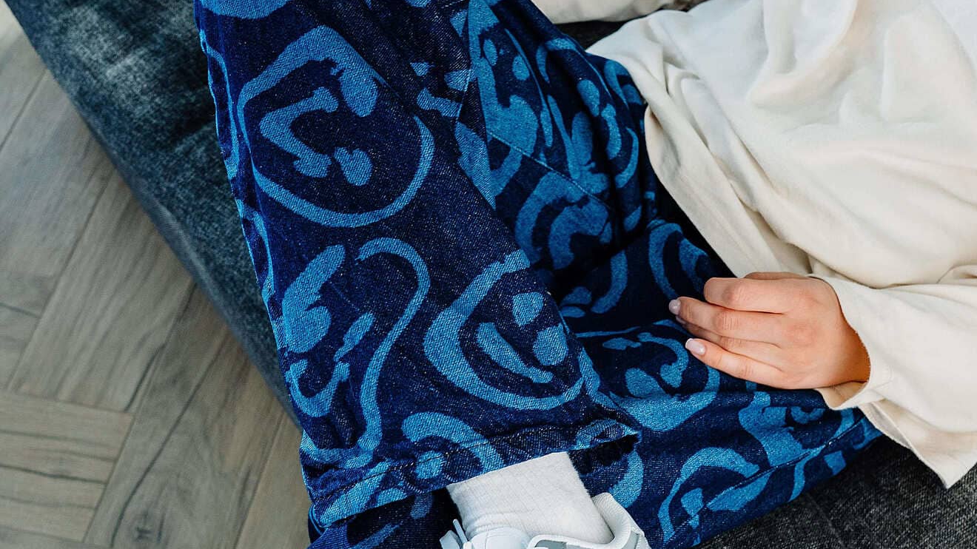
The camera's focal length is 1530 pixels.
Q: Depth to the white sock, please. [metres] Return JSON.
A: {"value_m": 0.883}
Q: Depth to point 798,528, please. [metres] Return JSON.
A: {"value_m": 1.039}
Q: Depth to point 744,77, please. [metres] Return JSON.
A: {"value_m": 1.003}
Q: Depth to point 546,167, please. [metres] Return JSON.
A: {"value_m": 0.972}
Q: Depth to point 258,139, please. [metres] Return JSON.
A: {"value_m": 0.876}
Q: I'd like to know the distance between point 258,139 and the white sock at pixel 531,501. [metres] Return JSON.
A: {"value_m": 0.260}
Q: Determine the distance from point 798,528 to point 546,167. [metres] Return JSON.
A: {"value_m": 0.296}
